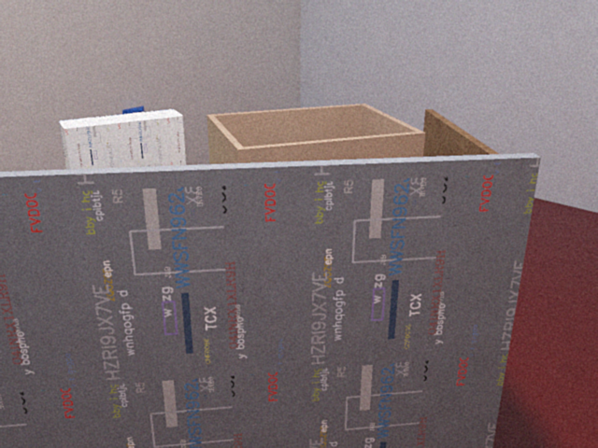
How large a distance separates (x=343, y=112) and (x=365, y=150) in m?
0.296

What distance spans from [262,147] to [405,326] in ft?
1.471

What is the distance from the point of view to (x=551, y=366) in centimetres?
238.9

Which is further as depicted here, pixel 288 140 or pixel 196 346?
pixel 288 140

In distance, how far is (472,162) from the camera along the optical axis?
84.1cm

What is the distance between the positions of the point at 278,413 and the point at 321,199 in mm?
364

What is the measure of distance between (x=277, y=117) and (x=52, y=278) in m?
0.766

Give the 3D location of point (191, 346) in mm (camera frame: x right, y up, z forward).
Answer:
(-158, -180, 898)

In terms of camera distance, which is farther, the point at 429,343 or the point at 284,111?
the point at 284,111

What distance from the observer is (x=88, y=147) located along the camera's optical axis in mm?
1059

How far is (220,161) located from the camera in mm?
1327

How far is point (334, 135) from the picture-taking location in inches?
60.14

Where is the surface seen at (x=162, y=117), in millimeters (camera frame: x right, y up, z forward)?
(-247, 193, 1105)

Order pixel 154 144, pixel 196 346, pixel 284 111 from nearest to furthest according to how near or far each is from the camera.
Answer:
pixel 196 346
pixel 154 144
pixel 284 111

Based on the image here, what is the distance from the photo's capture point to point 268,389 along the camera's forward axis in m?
0.946

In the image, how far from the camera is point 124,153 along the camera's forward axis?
1.093m

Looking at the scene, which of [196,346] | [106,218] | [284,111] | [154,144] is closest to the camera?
[106,218]

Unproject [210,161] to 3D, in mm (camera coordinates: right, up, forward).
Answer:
(-208, 149, 1443)

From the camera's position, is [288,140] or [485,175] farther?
[288,140]

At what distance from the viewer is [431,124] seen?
1578 mm

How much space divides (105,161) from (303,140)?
55.9 centimetres

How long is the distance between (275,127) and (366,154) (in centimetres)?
30.6

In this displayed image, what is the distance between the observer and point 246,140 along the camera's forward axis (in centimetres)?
145.6
